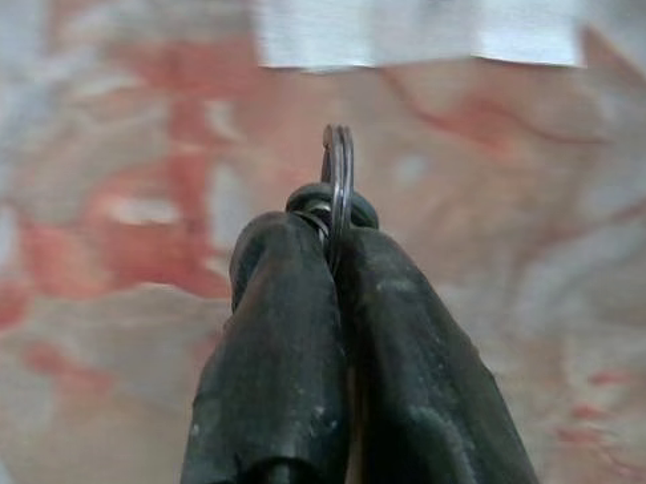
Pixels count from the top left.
### Which object has the greater depth, point (92, 458) or point (384, 144)?
point (92, 458)

### Which object has the greater depth, point (136, 29) or point (558, 254)?
point (558, 254)

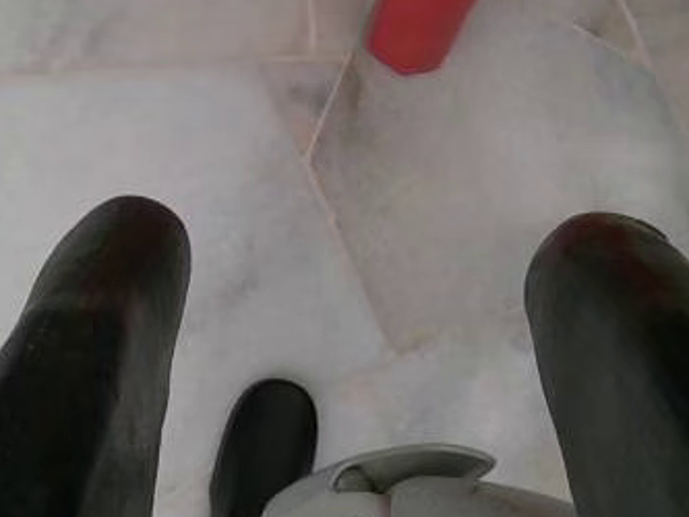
### Which object has the greater depth, point (257, 360) or point (607, 274)?
point (257, 360)

### Which object has the greater depth, point (454, 464) or point (156, 23)?
point (156, 23)

